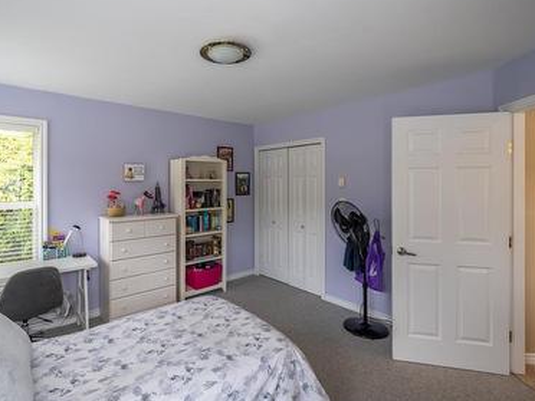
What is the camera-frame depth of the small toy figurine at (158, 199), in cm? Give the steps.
Edge pixels: (158, 182), (154, 212)
Real size parallel to the image plane: about 37.4 cm
Size in the image = sqrt((158 - 154)^2 + (212 - 182)^2) = 30 px
Focal length: about 280 px
Distance from the camera = focal length * real size / size in the image = 280 * 37.4 / 30 = 349.1 cm
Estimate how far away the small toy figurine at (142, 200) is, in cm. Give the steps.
Edge pixels: (144, 190), (144, 213)
Real size parallel to the image plane: about 27.0 cm
Size in the image = 213 - 190 = 23 px
Distance from the camera = focal length * real size / size in the image = 280 * 27.0 / 23 = 328.7 cm
